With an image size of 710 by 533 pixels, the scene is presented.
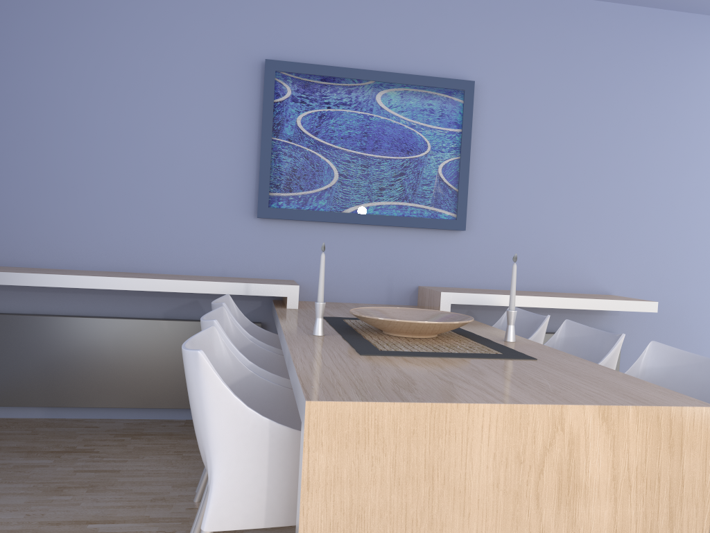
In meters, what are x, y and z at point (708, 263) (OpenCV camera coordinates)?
(2.35, -0.02, 4.09)

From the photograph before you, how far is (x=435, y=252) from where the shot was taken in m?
3.78

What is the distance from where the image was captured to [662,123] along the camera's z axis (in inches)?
157

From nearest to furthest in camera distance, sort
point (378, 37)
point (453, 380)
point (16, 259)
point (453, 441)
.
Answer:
point (453, 441) → point (453, 380) → point (16, 259) → point (378, 37)

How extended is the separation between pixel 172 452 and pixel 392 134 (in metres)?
2.12

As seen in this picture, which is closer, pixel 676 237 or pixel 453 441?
pixel 453 441

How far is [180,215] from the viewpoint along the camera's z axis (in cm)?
353

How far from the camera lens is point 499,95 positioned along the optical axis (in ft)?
12.5

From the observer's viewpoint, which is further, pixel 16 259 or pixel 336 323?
pixel 16 259

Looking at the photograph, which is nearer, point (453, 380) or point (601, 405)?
point (601, 405)

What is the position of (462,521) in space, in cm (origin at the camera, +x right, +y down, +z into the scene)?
(24, 58, 139)

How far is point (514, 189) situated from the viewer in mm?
3847

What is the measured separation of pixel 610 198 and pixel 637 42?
3.31ft

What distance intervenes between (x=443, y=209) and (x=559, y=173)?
0.83m

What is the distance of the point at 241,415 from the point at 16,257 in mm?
2537

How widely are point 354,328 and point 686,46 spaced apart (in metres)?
3.11

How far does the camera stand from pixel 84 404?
11.2 feet

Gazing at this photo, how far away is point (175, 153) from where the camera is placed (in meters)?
3.51

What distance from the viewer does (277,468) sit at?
1.48 m

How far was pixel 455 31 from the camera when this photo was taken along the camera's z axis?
3745 millimetres

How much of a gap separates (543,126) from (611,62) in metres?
0.62

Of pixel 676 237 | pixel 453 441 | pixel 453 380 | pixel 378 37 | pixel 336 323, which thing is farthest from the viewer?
pixel 676 237

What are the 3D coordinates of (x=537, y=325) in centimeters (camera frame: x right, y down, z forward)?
(91, 29, 307)
